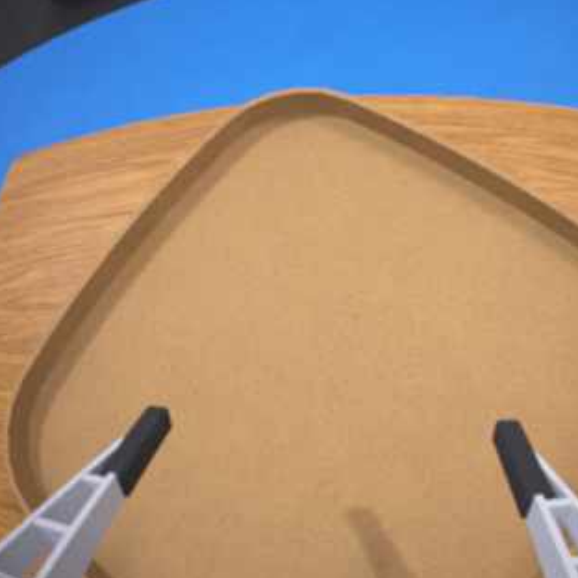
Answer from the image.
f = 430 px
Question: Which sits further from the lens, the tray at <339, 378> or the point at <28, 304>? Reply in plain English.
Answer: Of the point at <28, 304> and the tray at <339, 378>, the one with the larger depth is the point at <28, 304>.

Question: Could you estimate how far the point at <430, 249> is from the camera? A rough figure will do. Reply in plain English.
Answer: The camera is separated from the point at <430, 249> by 211 mm.

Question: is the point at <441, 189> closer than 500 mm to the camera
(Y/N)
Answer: Y

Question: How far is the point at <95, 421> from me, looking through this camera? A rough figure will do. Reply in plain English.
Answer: The point at <95, 421> has a depth from the camera of 212 mm.

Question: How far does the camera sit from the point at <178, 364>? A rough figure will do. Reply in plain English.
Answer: The point at <178, 364> has a depth from the camera of 214 mm.

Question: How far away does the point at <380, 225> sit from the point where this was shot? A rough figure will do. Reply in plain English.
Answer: The point at <380, 225> sits 221 mm from the camera.

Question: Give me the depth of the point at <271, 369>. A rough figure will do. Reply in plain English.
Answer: The distance from the camera to the point at <271, 369> is 203 mm.

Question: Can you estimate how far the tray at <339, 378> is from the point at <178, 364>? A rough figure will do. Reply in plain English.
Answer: Straight-line distance, the point at <178, 364> to the tray at <339, 378>: 83 mm.

